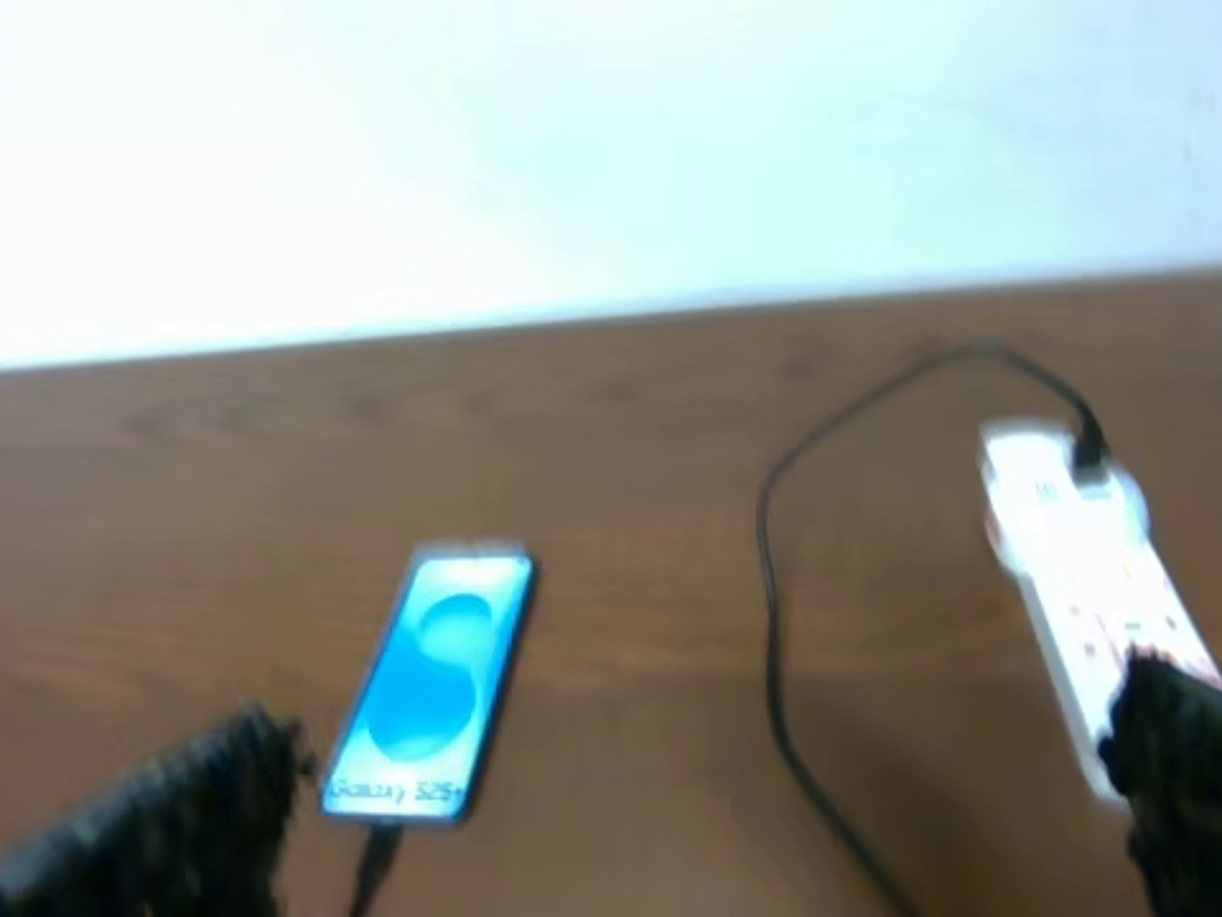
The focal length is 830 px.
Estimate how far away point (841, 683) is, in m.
0.398
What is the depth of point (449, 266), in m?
0.666
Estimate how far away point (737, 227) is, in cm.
62.4
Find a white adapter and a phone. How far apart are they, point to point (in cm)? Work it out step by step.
White adapter: at (1067, 526), depth ≈ 37.8 cm
Phone: at (411, 750), depth ≈ 39.2 cm
Offset across the image ≈ 32.4 cm
Depth offset = 39.2 - 37.8 = 1.4 cm
Distance = √(offset across the image² + depth offset²) = √(32.4² + 1.4²) = 32.4 cm
